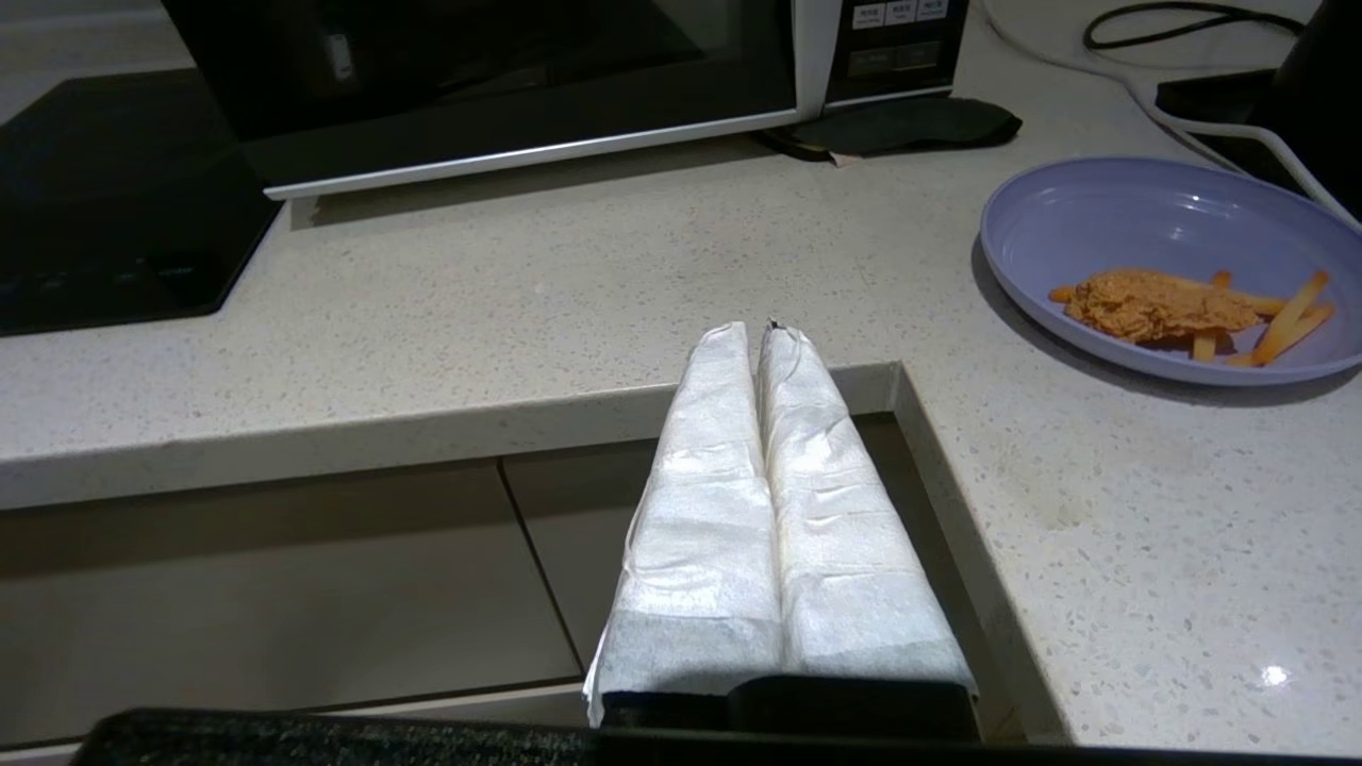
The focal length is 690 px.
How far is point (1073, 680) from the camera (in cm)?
23.4
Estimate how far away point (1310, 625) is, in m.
0.24
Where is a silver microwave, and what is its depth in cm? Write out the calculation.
Location: (376, 92)
Edges: (215, 99), (880, 99)
Apparent span = 880 - 215 = 665 px
True span: about 43.3 cm
Distance = focal length * true span / apparent span = 690 * 43.3 / 665 = 44.9 cm
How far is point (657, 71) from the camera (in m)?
0.45
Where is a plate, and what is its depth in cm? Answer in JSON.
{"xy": [1085, 216], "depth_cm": 40.8}
